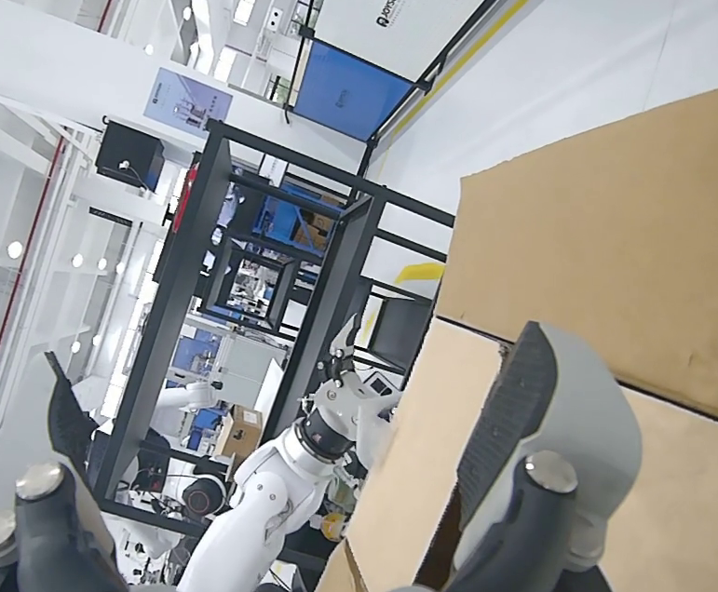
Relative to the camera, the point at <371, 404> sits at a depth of 48cm.
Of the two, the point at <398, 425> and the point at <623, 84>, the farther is the point at <623, 84>.
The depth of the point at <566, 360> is 9cm.
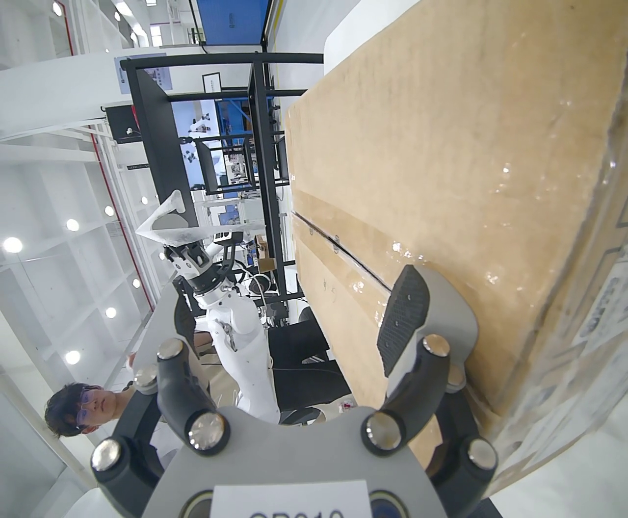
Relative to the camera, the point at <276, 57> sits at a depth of 65cm.
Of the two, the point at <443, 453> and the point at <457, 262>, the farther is the point at <457, 262>.
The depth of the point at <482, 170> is 8cm.
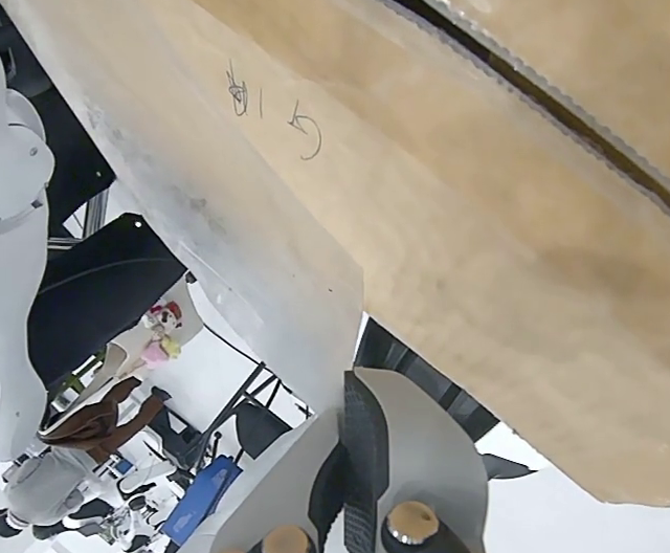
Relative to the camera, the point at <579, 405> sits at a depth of 14cm.
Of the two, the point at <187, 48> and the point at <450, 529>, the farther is the point at <187, 48>.
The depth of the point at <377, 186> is 14cm.
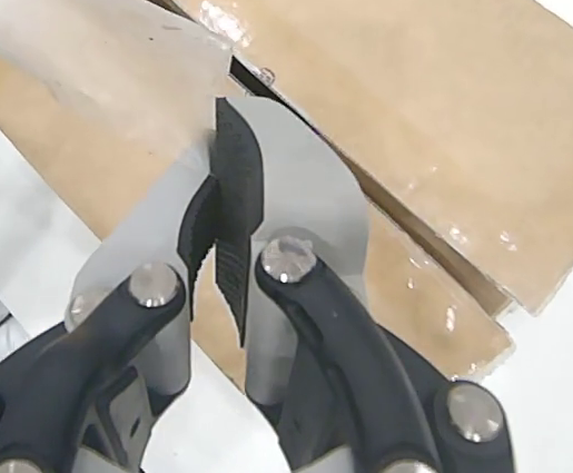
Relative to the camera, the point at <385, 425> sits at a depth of 7cm.
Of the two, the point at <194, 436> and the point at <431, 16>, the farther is the point at <194, 436>.
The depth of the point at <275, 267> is 8cm.
